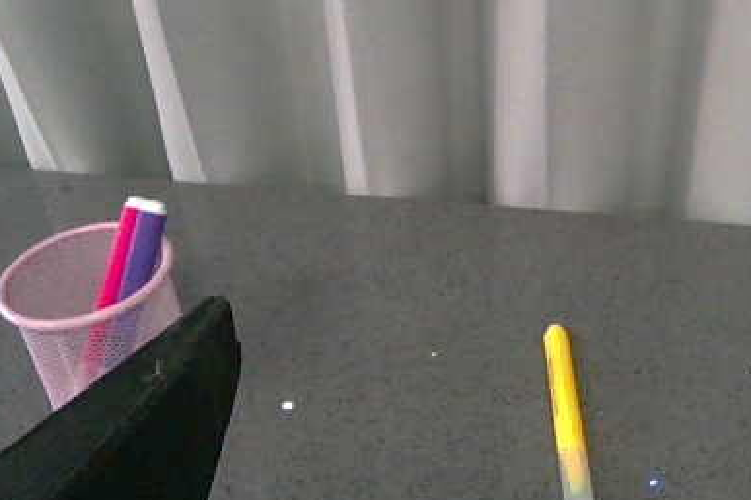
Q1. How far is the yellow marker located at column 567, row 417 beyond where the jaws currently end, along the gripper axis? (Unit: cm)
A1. 23

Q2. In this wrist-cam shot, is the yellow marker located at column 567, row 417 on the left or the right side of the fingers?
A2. right

